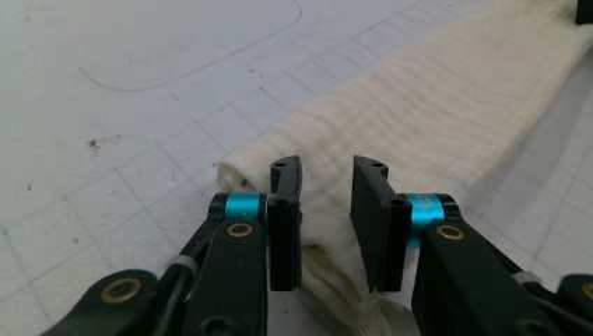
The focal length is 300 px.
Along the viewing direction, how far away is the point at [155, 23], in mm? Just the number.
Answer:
186
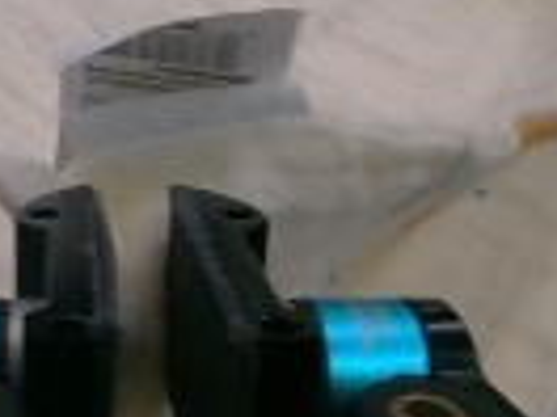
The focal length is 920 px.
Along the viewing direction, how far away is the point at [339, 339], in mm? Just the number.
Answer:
82
